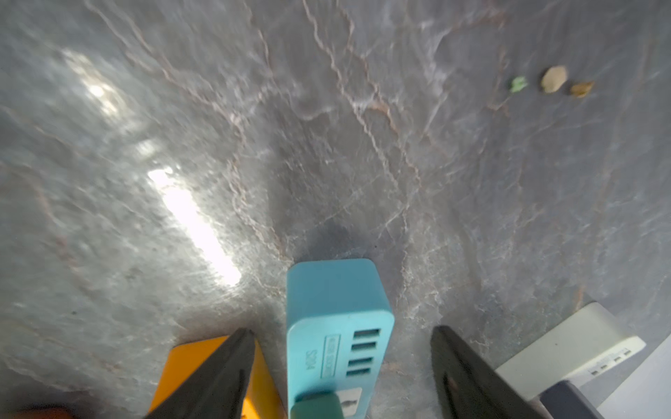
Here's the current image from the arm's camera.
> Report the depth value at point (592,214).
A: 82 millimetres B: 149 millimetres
B
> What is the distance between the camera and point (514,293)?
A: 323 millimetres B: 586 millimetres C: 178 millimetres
C
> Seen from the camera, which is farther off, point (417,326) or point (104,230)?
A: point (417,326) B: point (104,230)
A
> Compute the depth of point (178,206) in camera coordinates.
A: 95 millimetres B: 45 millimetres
A
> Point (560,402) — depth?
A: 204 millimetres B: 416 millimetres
A
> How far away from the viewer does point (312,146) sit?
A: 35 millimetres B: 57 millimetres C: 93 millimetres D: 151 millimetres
C
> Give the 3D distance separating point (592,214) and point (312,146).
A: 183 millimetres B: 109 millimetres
A
